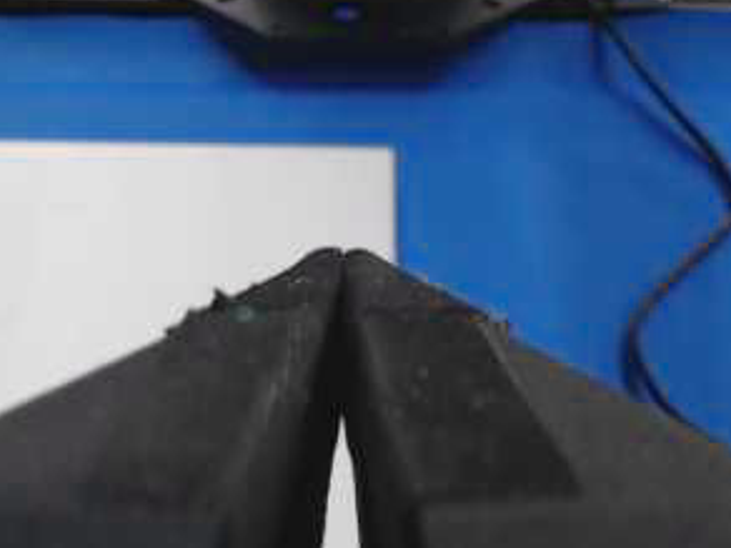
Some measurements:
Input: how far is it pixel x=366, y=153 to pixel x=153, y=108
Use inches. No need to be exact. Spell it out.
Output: Four inches.
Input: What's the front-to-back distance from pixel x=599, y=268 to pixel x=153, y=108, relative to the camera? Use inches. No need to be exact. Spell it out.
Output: Four inches.
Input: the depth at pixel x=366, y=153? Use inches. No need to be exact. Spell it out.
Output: Thirty inches.
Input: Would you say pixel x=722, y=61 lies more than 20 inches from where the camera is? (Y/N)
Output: Y.
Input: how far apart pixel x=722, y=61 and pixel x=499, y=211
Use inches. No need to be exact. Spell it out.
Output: Eight inches.
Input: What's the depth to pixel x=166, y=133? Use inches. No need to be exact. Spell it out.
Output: Thirty inches.
